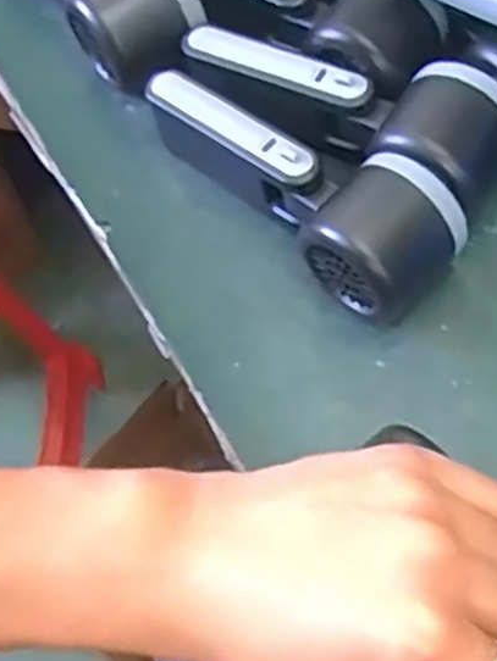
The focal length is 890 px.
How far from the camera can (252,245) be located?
42.7cm

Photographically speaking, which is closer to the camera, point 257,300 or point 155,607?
point 155,607

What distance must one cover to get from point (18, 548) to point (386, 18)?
0.29 meters

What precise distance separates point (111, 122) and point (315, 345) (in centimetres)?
17.4

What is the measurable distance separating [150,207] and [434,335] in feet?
0.51

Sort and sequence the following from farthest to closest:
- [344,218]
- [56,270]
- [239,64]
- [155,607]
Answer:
[56,270] > [239,64] > [344,218] > [155,607]

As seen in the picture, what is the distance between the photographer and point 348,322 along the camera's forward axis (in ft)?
1.34

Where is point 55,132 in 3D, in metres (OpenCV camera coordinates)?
(-0.101, -0.105, 0.482)

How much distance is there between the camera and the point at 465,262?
0.41 m

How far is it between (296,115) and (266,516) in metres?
0.24

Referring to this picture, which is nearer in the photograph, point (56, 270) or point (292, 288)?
point (292, 288)

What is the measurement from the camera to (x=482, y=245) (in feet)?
1.37

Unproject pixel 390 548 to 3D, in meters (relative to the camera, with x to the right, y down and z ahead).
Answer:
(0.041, 0.063, 0.255)

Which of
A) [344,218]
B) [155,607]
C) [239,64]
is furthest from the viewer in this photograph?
[239,64]

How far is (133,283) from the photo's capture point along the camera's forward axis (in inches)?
17.03

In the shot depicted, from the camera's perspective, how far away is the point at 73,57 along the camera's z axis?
497 millimetres

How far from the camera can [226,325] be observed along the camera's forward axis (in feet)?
1.36

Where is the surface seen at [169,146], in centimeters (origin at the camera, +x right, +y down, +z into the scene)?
(-4.0, -9.5, 46.5)

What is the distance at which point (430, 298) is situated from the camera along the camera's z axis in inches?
15.93

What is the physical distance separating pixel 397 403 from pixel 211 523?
13.8 centimetres

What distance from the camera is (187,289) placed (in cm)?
42.2

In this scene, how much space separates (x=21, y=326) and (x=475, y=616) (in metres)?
0.83
